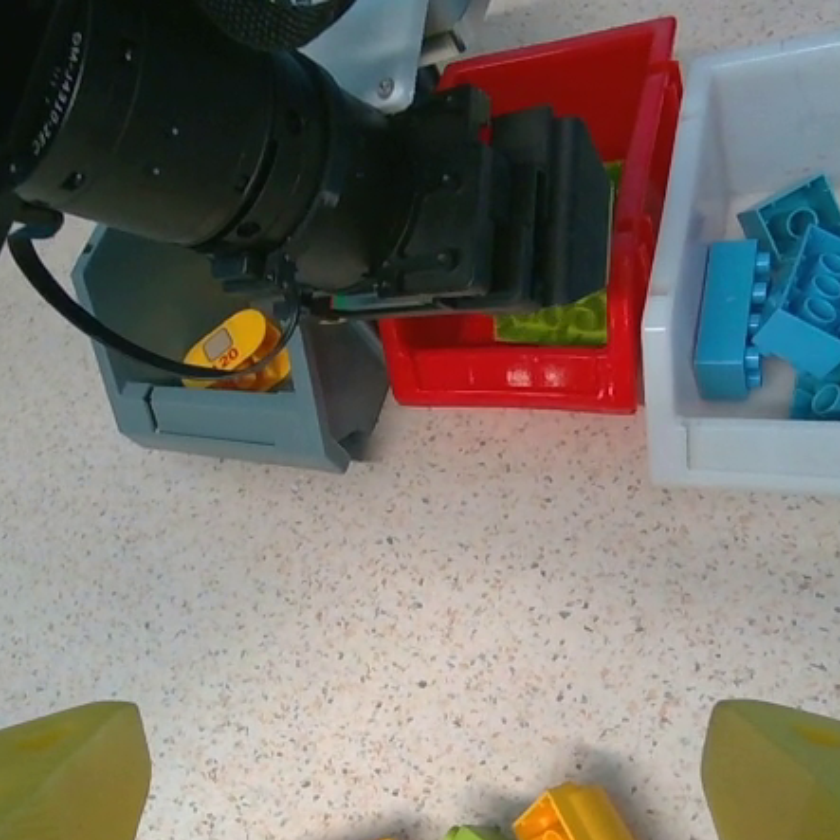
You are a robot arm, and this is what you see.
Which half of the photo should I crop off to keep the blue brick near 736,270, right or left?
left
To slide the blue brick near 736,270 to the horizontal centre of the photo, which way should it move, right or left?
left
